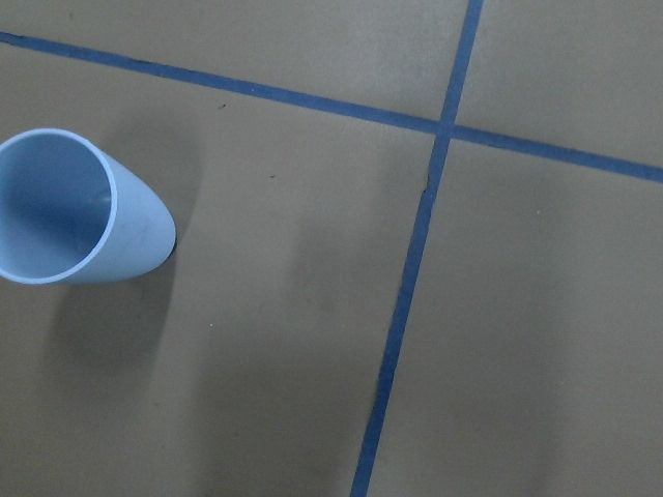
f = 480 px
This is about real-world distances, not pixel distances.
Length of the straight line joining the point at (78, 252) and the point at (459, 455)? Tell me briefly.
roughly 0.280m
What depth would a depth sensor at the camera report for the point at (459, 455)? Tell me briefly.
Somewhere near 0.305m.
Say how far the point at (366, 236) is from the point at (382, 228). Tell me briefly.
About 0.013m.
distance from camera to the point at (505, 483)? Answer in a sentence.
The camera is 0.301m from the point at (505, 483).
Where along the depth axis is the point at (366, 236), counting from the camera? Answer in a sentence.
Its depth is about 0.327m.
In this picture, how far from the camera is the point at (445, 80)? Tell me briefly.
Somewhere near 0.337m.
